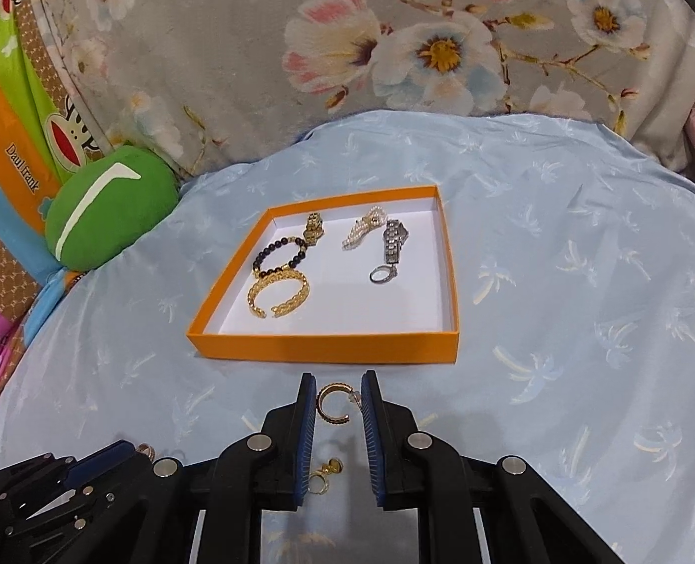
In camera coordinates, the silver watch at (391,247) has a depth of 282 mm.
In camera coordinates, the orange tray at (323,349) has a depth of 201 mm.
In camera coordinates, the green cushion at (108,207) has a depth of 505 mm.
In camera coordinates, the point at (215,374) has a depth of 229 mm.
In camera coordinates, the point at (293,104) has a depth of 497 mm.
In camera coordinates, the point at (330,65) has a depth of 423 mm.
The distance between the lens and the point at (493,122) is 420 mm.
